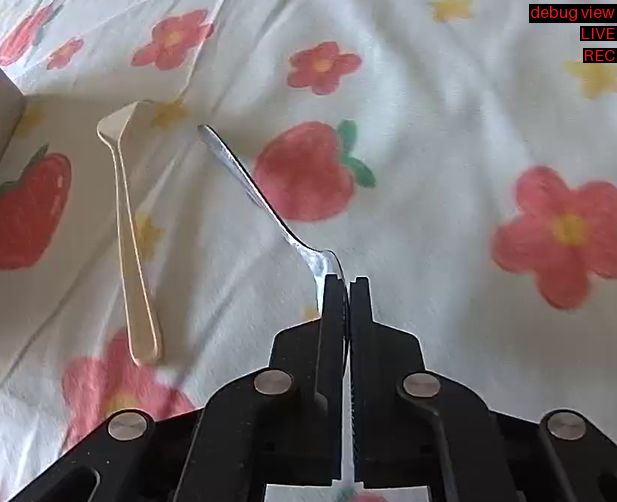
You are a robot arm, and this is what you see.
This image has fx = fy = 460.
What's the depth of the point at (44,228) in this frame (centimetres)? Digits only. 21.9
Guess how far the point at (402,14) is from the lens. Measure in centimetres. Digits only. 21.4
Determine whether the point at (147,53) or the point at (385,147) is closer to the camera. point at (385,147)
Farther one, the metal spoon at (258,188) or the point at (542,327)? metal spoon at (258,188)
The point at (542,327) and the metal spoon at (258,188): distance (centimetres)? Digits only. 12.3
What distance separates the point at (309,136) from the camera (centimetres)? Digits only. 19.6
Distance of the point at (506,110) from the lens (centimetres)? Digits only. 17.5
